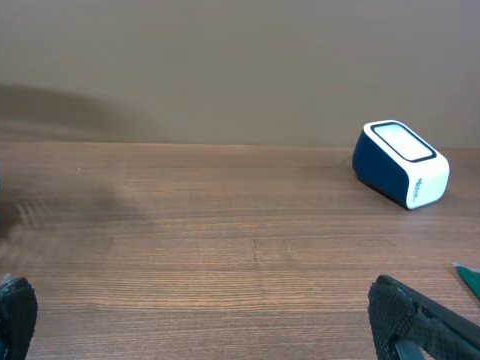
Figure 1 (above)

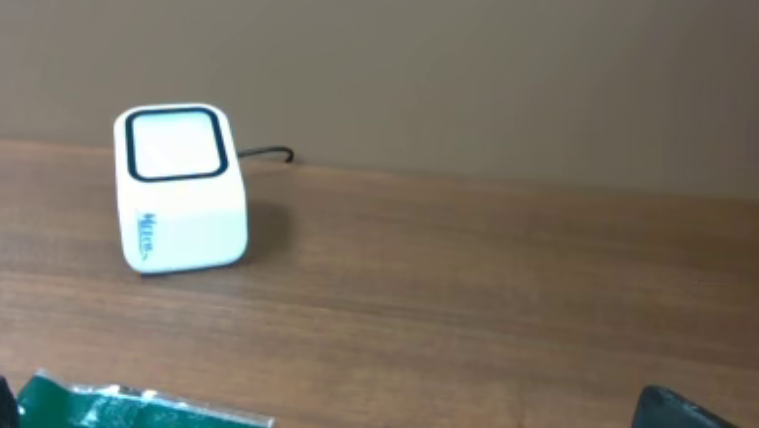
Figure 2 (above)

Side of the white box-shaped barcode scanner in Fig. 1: right.
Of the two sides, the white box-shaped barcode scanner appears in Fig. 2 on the left.
